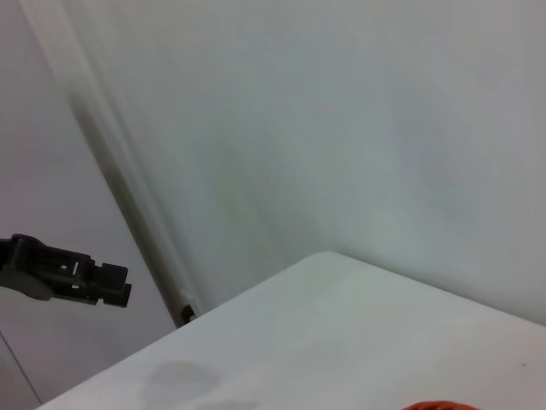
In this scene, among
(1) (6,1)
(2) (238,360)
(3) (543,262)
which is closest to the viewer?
(3) (543,262)

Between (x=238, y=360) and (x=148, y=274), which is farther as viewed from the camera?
(x=148, y=274)

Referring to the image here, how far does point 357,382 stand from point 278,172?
1.187ft

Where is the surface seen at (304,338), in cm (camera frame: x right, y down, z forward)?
(3.2, 13.4, 63.1)

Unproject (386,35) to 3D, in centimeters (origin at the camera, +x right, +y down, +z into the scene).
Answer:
(9.4, -14.0, 53.3)

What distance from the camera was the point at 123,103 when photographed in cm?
134.5

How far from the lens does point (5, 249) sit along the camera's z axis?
46.7cm

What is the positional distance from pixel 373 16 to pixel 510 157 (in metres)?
0.16

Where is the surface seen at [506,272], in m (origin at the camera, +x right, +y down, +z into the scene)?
(0.197, 0.057, 0.539)

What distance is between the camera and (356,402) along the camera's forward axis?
0.51 metres

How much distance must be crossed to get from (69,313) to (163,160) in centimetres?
54.6

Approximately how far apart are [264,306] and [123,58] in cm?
67.5

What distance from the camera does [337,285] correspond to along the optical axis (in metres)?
0.71

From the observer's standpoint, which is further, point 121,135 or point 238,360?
point 121,135

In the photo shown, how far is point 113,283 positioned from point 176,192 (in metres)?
0.82

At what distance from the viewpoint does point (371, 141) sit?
0.62 metres

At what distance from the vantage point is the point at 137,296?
5.354 feet

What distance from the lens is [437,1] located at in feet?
1.54

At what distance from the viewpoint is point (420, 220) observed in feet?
2.00

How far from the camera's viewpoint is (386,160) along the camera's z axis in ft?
2.02

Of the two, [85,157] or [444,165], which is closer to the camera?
[444,165]

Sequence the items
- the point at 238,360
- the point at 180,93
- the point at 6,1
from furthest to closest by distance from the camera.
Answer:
the point at 6,1, the point at 180,93, the point at 238,360

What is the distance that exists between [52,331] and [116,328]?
6.17 inches
